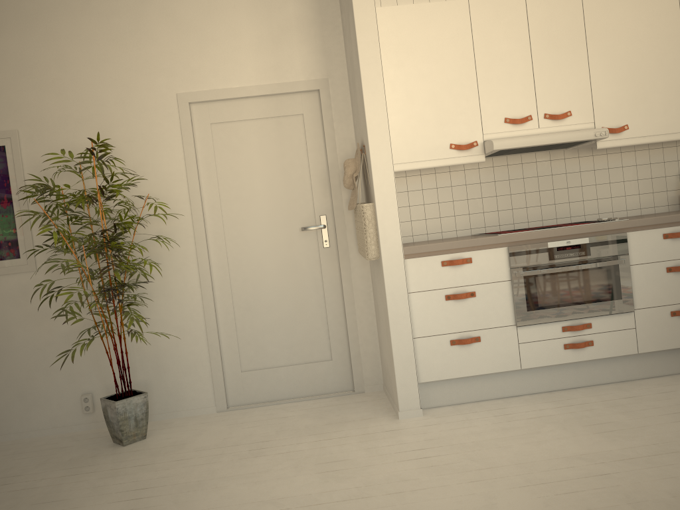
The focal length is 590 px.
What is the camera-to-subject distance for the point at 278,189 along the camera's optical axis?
378 cm

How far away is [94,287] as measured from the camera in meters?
3.69

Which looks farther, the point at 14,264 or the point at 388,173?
the point at 14,264

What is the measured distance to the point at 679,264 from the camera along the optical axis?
3.36 metres

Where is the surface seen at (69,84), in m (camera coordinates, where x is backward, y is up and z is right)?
(-3.65, 1.03, -1.67)

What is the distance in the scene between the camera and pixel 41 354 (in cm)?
368

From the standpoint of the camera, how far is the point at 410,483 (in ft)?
7.93

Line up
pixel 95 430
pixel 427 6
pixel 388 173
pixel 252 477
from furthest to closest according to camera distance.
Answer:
pixel 95 430 → pixel 427 6 → pixel 388 173 → pixel 252 477

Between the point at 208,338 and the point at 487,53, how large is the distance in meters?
2.43

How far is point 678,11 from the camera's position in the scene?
3.55m

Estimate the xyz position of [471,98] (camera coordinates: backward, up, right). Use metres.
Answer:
(-3.48, 0.90, 0.78)

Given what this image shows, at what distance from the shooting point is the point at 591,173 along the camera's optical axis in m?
3.88

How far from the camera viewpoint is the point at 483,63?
3.48 m

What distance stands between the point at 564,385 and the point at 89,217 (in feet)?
9.43

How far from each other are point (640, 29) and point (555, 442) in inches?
98.6

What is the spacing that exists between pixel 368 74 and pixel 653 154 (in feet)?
6.85

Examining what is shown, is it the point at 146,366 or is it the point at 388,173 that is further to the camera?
the point at 146,366

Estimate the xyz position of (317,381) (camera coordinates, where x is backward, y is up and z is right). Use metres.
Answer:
(-3.83, -0.85, -0.15)

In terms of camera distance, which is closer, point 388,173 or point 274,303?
point 388,173

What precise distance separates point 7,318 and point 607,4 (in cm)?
412

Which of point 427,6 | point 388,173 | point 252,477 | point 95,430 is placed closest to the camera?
point 252,477

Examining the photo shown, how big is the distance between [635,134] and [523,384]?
64.8 inches

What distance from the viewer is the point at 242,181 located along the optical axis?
377 centimetres
